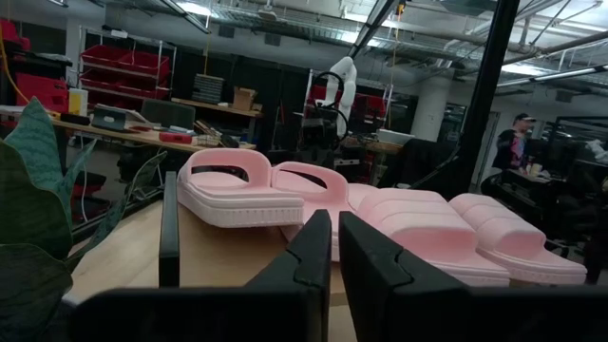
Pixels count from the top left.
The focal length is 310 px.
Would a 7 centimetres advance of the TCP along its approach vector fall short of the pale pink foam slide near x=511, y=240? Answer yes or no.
yes
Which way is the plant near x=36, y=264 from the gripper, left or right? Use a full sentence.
Relative to my fingers, the plant near x=36, y=264 is on my left.
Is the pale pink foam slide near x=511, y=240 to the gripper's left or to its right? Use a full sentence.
Relative to my fingers, the pale pink foam slide near x=511, y=240 is on my right.
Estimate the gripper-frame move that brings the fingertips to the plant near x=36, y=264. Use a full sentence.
In the end effector's own frame, reaching the plant near x=36, y=264 takes a move of 17.5 centimetres to the left, 6.0 centimetres down and 5.8 centimetres forward.
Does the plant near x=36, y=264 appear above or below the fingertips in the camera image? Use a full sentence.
In the camera image, the plant near x=36, y=264 is below the fingertips.
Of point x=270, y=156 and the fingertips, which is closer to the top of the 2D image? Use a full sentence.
Point x=270, y=156 is closer to the top edge than the fingertips.
